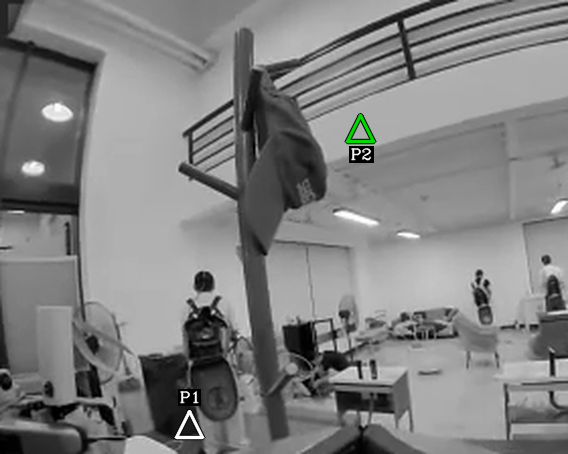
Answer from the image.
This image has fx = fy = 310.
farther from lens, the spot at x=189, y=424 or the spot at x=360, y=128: spot at x=189, y=424
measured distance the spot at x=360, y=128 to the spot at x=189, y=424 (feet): 10.6
